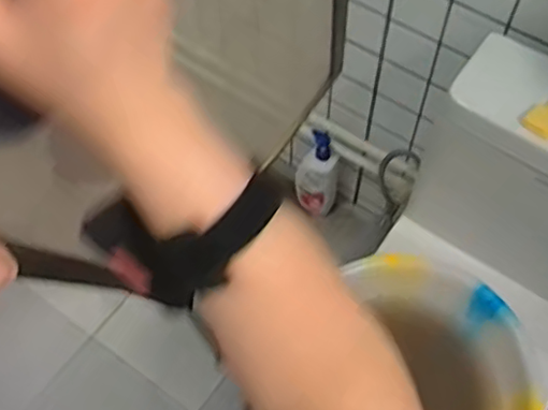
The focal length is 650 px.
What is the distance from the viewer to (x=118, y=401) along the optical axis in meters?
1.42

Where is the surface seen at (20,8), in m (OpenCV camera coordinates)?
(-0.096, -0.075, 0.253)

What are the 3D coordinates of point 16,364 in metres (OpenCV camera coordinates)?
(-0.544, 0.337, 1.448)

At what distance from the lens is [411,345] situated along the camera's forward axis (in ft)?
2.96

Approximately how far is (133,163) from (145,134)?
0.047 ft

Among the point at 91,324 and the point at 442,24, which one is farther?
the point at 91,324

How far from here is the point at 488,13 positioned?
0.96 meters

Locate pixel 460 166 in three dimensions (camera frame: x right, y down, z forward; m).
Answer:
(0.286, -0.059, 0.980)

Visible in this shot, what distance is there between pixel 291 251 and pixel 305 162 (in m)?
1.18

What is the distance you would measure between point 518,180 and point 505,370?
0.872 ft

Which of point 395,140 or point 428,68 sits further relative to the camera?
point 395,140

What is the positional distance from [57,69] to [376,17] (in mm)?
927

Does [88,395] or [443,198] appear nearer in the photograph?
[443,198]

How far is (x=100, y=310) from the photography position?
4.806 feet

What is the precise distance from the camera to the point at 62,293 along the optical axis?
4.882ft

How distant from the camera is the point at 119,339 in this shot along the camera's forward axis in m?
1.45

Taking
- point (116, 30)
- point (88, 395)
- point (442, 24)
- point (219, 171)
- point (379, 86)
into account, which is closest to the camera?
point (116, 30)

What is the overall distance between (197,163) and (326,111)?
1.13m

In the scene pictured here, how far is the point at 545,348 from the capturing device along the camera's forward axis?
3.392 feet

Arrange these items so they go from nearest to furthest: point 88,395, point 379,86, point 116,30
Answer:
point 116,30, point 379,86, point 88,395

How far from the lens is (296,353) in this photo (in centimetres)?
30.9

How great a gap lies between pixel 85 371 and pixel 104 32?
4.274 ft

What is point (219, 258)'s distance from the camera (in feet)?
1.01
